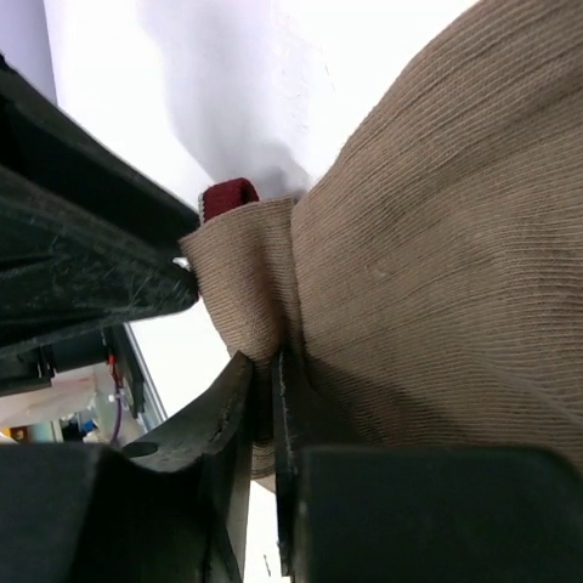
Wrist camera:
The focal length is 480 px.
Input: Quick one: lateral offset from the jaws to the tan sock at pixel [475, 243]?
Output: 1.5 inches right.
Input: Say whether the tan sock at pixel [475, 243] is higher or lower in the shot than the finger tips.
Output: Higher.
